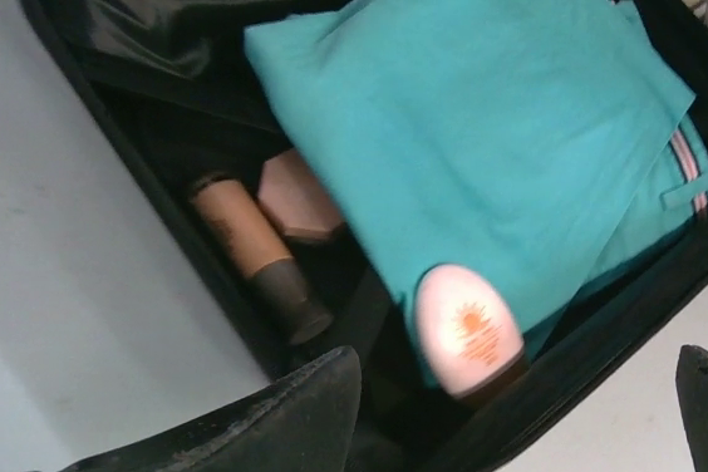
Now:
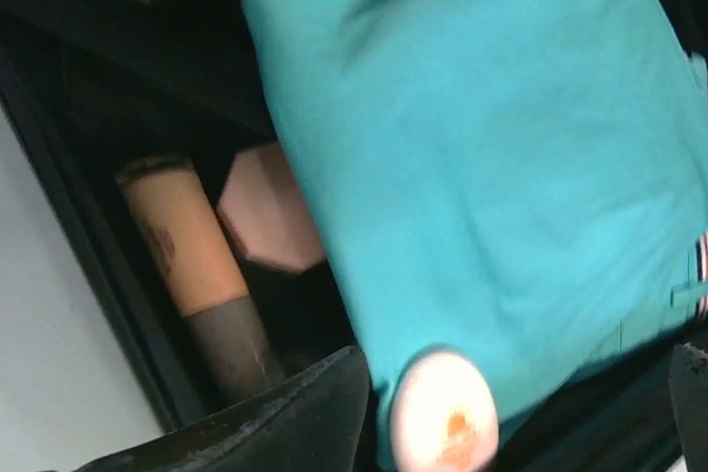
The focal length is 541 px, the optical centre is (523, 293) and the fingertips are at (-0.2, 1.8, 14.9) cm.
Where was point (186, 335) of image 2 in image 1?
[251, 288]
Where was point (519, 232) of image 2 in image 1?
[496, 169]
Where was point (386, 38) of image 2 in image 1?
[345, 42]
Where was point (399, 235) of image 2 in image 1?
[387, 179]
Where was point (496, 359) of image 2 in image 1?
[501, 270]
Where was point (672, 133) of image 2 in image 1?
[615, 63]
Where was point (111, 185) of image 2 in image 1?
[185, 199]
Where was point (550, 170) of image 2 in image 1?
[510, 115]
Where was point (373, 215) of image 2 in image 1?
[363, 166]
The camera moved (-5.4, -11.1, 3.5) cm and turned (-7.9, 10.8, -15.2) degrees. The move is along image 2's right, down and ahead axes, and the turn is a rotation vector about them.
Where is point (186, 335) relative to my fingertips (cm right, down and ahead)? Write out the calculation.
Same point in image 1: (251, 288)
Lens distortion: small
Without the rotation = (251, 288) rotated by (7.9, -10.8, 15.2) degrees = (125, 111)
Parallax in y = 111 - 335 = -224 px
Pixels from centre = 111 - 293 = -182 px
Depth = (focal length * move down - pixels from centre * move ahead) / parallax = (541 * (-11.1) - (-182) * 3.5) / (-224) = (-6005.1 - (-637)) / (-224) = -5368.1 / (-224) = 24.0 cm
Right of the camera ~ -15.1 cm
Down from the camera ~ 1.9 cm
From the fingertips = (right, down, depth) - fingertips = (-15.1, 1.9, 24.0) - (-0.2, 1.8, 14.9) = (-14.9, 0.1, 9.1) cm
Would the fingertips close on that exact spot? no
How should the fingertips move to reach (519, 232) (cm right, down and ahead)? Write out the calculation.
Same point in image 1: (496, 169)
Lens distortion: small
Without the rotation = (496, 169) rotated by (7.9, -10.8, 15.2) degrees = (436, 67)
Parallax in y = 67 - 232 = -165 px
Pixels from centre = 67 - 293 = -226 px
Depth = (focal length * move down - pixels from centre * move ahead) / parallax = (541 * (-11.1) - (-226) * 3.5) / (-165) = (-6005.1 - (-791)) / (-165) = -5214.1 / (-165) = 31.6 cm
Right of the camera = (x - centre x) * depth / focal length = (519 - 523) * 31.6 / 541 = -0.2 cm
Down from the camera = (y - centre y) * depth / focal length = (232 - 293) * 31.6 / 541 = -3.6 cm
From the fingertips = (right, down, depth) - fingertips = (-0.2, -3.6, 31.6) - (-0.2, 1.8, 14.9) = (0.0, -5.4, 16.7) cm
Would the fingertips close on that exact spot? no
